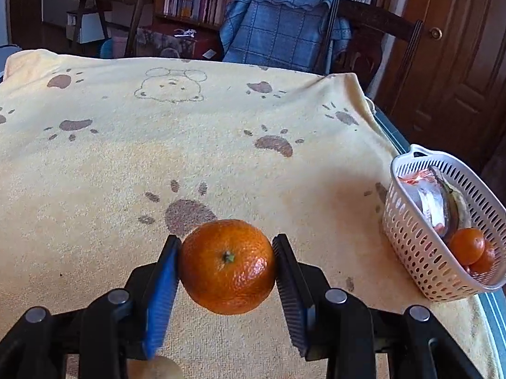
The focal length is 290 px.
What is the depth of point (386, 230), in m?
0.246
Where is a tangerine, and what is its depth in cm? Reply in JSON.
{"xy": [225, 261], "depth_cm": 9.8}
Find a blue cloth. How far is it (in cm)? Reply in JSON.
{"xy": [274, 20], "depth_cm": 124.1}
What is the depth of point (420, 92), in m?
1.255
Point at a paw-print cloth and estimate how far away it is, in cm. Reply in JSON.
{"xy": [65, 184], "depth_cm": 24.0}
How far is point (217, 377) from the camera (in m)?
0.146
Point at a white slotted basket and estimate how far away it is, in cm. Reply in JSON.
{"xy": [419, 247], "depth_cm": 19.3}
